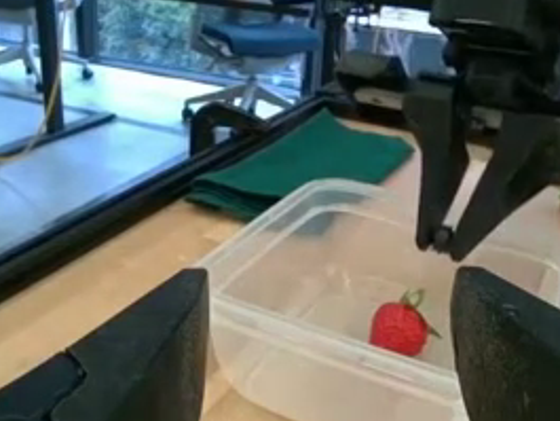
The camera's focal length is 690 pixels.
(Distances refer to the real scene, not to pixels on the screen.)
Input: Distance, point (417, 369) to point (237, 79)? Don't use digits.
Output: Three thousand one hundred seventy-four millimetres
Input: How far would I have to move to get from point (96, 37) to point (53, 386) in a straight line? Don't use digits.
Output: Three thousand six hundred sixty-nine millimetres
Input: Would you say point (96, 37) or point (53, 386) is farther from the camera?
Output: Point (96, 37)
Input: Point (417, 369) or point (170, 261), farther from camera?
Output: Point (170, 261)
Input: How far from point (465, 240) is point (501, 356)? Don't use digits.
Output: Two hundred sixty-five millimetres
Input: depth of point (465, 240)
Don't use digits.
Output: Three hundred forty-three millimetres
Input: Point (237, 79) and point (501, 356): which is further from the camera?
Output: Point (237, 79)
